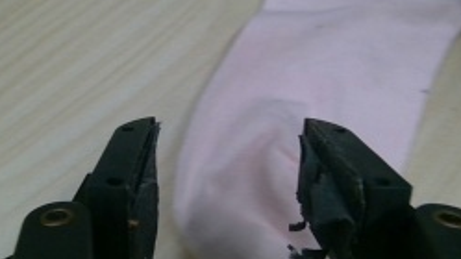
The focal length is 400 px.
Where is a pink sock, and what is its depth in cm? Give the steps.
Position in the image: (341, 45)
Opposite edges: (234, 47), (411, 139)
Size in pixels = sqrt((411 - 234)^2 + (139 - 47)^2) = 199 px
True size ≈ 8.0 cm
Depth = focal length * true size / size in pixels = 400 * 8.0 / 199 = 16.1 cm
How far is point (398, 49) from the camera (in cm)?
17.4
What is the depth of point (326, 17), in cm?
18.0
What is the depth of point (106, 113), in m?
0.16
